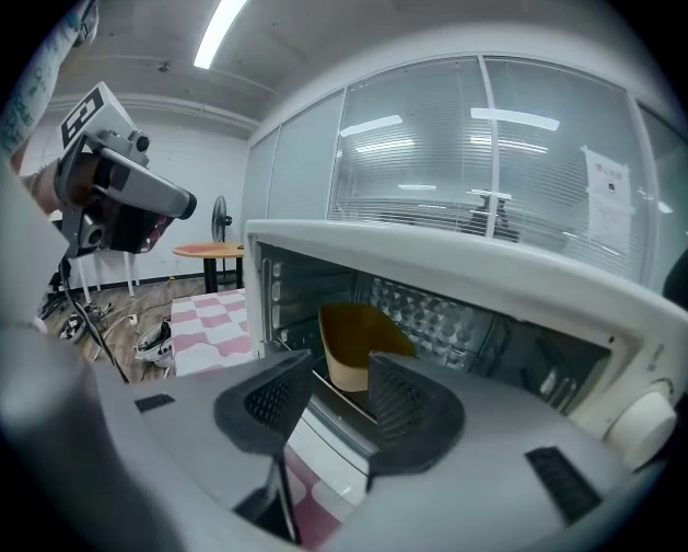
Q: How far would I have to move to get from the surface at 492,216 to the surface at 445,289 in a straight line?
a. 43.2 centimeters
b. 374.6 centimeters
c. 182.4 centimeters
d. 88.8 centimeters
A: d
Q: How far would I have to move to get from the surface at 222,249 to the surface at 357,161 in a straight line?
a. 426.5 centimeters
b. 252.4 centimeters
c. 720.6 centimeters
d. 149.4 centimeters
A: d
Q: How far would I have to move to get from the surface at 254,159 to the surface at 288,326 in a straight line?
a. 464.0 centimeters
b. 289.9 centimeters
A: b
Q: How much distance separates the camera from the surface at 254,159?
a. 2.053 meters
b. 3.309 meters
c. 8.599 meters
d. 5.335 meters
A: a
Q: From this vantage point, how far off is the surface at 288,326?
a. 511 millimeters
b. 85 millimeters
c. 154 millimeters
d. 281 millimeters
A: d
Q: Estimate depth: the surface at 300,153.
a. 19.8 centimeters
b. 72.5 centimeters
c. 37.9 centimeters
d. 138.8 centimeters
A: d
